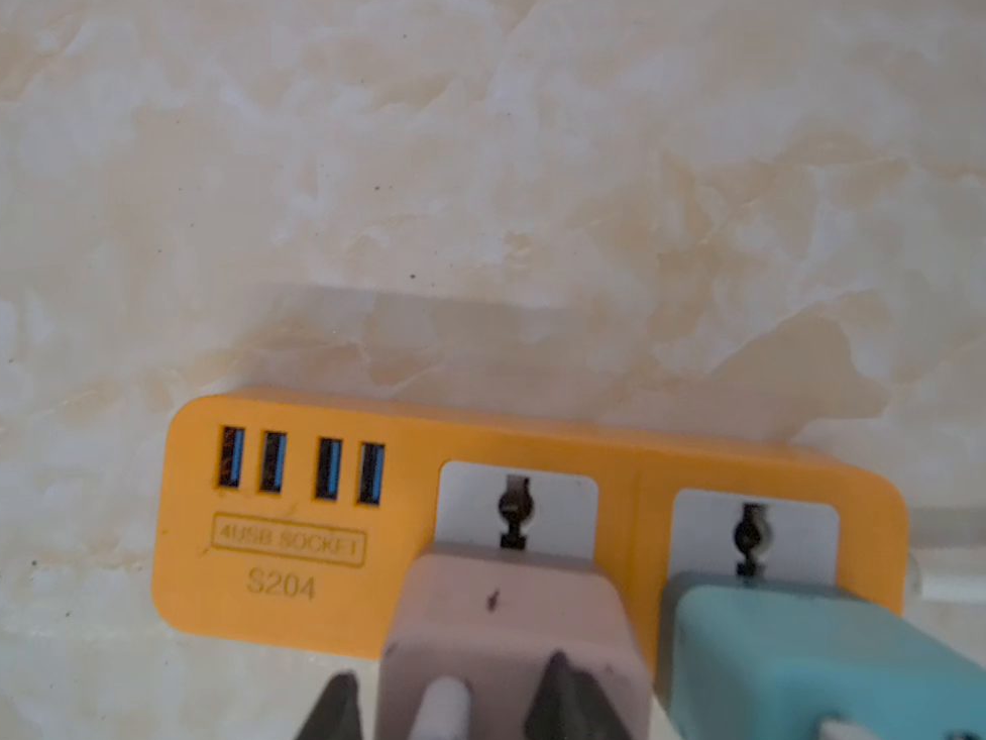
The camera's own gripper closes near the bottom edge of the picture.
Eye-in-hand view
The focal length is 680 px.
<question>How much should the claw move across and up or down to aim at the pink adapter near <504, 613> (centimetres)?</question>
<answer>0.6 right; 0.2 up</answer>
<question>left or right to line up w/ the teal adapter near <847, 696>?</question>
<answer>right</answer>
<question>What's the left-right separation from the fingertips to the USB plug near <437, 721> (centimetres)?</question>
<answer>0.4 left</answer>
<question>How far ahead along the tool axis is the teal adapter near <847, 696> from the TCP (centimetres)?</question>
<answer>0.6</answer>
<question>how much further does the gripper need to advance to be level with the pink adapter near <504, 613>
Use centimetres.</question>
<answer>1.6</answer>
